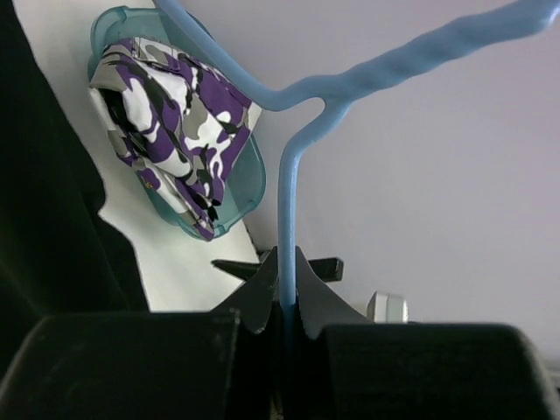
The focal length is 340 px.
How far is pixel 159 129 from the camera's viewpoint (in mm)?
394

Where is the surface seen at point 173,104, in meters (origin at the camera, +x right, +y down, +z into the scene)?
(-0.147, -0.141, 0.453)

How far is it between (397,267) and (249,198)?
323 millimetres

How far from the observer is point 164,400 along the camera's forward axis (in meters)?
0.029

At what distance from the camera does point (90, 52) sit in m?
0.514

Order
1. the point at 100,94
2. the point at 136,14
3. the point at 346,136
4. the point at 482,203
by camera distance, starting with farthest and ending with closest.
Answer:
the point at 346,136
the point at 482,203
the point at 136,14
the point at 100,94

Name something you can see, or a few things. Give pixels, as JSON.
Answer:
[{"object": "blue hanger", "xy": [289, 211]}]

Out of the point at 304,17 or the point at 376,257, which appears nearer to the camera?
the point at 304,17

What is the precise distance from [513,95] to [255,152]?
1.427 feet

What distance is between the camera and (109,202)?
0.508 m

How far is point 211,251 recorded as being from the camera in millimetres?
663

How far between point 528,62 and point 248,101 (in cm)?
43.0

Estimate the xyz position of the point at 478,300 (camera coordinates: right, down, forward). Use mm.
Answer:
(357, 166, 625)

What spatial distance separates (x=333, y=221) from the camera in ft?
2.296

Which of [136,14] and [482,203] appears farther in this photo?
[482,203]

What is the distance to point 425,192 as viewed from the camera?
583 millimetres

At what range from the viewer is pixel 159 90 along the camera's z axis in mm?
434

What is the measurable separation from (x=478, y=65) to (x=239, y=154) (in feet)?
1.399
